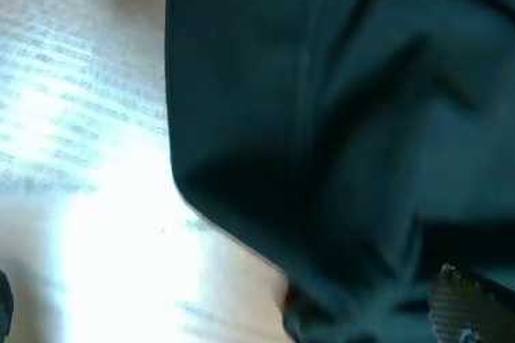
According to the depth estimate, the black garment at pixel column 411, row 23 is 0.20 meters from the camera.
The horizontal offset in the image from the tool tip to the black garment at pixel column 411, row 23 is 0.09 meters to the right.
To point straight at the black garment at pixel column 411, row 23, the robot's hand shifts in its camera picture up.
